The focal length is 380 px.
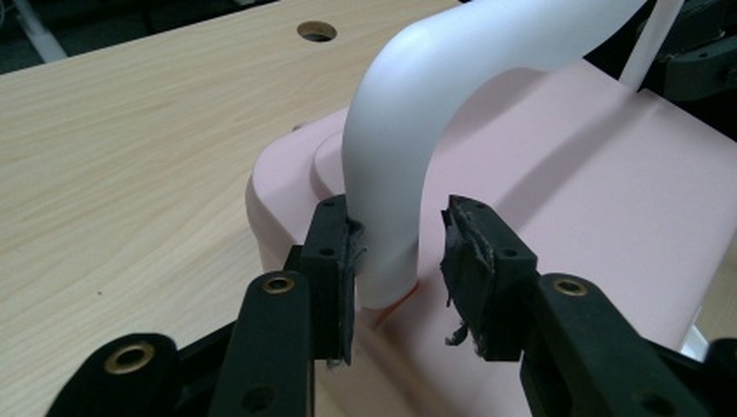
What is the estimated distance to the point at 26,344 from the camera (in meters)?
0.22

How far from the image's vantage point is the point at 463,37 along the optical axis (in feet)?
0.26

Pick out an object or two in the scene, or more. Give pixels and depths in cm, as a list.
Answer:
- handle [409,165]: 8.3 cm

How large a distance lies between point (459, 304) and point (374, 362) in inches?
1.49

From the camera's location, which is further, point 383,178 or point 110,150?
point 110,150

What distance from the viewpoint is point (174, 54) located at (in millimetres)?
406

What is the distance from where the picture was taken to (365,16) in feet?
1.68

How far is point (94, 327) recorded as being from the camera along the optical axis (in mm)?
235

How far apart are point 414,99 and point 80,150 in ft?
1.13

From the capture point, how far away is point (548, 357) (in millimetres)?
68

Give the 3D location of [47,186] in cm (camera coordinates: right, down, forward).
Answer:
(-24.6, -1.6, 28.8)

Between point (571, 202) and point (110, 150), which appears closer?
point (571, 202)

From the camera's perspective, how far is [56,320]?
0.23 meters

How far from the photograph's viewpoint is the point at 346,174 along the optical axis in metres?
0.09

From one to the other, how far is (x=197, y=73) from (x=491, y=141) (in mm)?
335

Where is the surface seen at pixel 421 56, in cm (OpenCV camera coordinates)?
(1.1, -3.1, 7.6)

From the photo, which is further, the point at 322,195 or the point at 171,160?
the point at 171,160
